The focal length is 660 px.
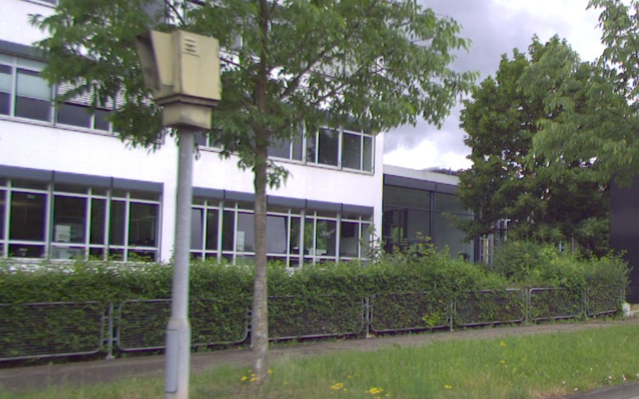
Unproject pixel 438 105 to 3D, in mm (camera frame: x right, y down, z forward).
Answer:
(1347, -1019, 7374)

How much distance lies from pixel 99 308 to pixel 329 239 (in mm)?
21056

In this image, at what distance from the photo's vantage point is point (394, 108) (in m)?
6.84

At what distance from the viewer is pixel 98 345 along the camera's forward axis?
10916 mm

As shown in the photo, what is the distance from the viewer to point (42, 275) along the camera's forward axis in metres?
10.8

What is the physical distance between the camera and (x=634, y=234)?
20.4 meters

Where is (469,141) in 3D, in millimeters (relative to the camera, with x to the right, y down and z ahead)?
(6039, -2251, 26064)

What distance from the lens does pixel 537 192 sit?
79.7ft

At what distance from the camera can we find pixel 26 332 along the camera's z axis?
10494 mm

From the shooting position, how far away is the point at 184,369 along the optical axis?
31.2ft

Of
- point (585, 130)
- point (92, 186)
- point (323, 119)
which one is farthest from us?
point (92, 186)

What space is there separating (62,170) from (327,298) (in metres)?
12.9

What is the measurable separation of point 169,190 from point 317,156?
6275 millimetres

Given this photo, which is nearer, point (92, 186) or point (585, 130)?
point (585, 130)

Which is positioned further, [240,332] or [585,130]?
[240,332]

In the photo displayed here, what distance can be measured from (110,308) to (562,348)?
7.42 m

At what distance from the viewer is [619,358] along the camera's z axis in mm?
7421

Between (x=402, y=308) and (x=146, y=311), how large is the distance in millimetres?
5283

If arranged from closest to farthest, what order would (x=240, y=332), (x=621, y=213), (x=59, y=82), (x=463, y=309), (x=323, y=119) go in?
(x=59, y=82)
(x=323, y=119)
(x=240, y=332)
(x=463, y=309)
(x=621, y=213)

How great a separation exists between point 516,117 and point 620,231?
542 cm

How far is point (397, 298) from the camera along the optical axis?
14.2 metres

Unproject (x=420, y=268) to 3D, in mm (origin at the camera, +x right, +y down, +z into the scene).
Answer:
(2270, 1489, 14633)

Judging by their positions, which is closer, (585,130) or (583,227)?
(585,130)
